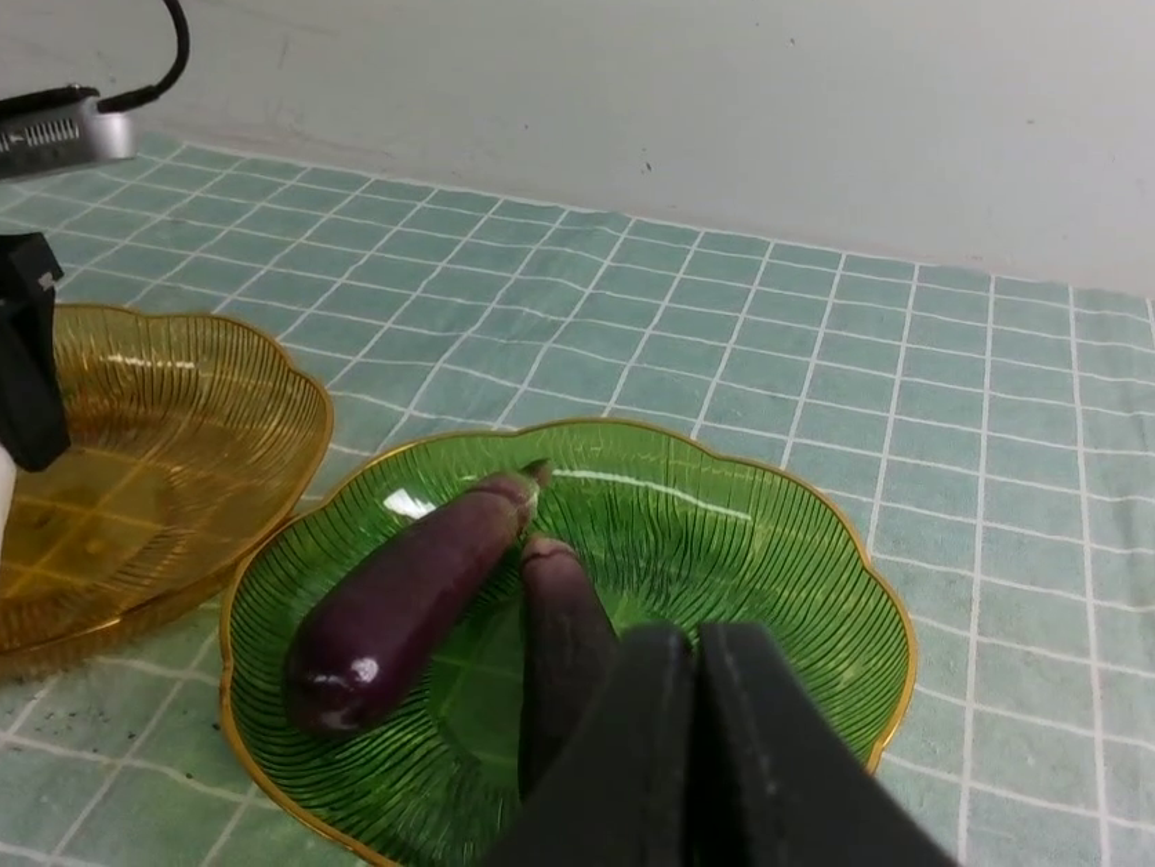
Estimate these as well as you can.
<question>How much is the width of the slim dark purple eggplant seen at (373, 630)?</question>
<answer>about 4.1 cm</answer>
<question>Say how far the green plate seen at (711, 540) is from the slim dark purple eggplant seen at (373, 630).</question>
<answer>about 16.2 cm</answer>
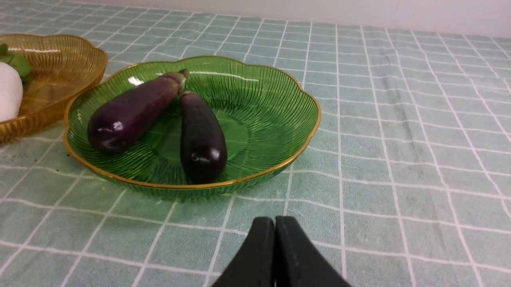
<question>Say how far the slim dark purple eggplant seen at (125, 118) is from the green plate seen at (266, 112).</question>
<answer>about 15.9 cm</answer>
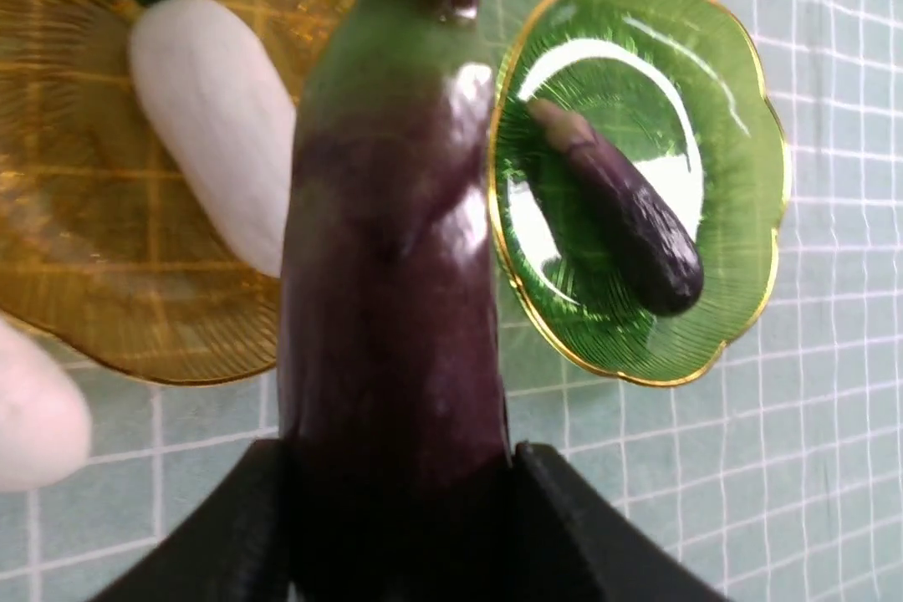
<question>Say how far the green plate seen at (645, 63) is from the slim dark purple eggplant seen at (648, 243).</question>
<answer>about 12.4 cm</answer>
